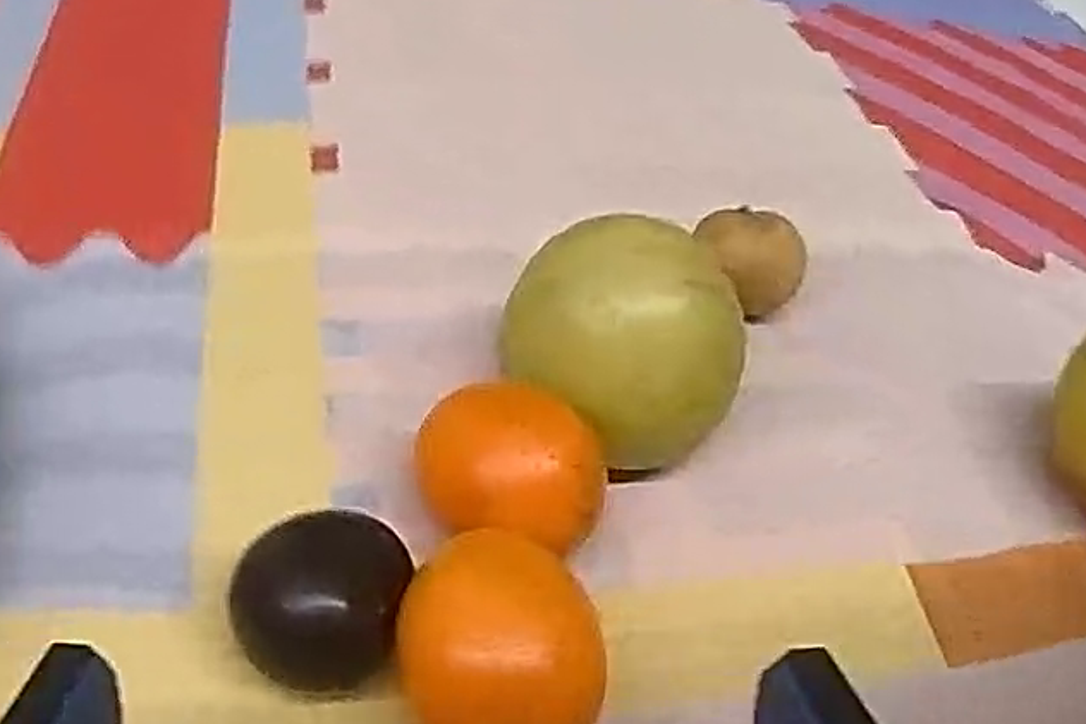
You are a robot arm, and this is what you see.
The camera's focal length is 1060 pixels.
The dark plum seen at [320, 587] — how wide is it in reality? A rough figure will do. 0.03 metres
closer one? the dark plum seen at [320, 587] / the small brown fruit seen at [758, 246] the dark plum
